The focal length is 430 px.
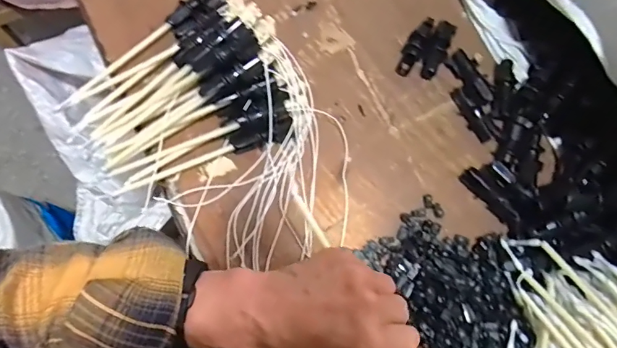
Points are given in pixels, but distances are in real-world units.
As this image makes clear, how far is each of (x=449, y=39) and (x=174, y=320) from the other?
41.1 centimetres

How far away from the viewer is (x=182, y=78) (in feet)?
1.40

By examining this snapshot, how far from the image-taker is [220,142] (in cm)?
44.2

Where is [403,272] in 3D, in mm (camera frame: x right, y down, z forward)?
(91, 94, 414)

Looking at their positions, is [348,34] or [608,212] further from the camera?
[348,34]

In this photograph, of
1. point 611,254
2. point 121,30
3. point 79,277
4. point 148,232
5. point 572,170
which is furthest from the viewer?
point 121,30

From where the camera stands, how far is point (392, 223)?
44.0cm

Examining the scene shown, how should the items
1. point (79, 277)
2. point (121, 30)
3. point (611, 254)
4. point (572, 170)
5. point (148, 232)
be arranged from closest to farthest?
point (79, 277) < point (148, 232) < point (611, 254) < point (572, 170) < point (121, 30)

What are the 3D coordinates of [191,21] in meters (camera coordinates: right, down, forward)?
(-0.125, -0.162, 0.461)

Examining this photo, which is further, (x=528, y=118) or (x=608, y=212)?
(x=528, y=118)

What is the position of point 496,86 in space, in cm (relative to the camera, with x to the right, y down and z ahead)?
(20.7, -9.6, 47.7)

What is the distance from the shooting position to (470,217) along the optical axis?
1.469ft

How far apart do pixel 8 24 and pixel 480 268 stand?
0.99 m

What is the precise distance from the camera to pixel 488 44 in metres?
0.49

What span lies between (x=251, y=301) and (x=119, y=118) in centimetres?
26.1

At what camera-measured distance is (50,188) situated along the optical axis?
3.570ft

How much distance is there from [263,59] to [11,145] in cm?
100.1

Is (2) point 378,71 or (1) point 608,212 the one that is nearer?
(1) point 608,212

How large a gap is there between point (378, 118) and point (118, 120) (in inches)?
10.58

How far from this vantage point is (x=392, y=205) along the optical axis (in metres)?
0.45

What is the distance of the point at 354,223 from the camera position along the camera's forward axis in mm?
439

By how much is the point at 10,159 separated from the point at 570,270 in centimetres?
123.4

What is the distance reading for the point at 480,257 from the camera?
427 mm
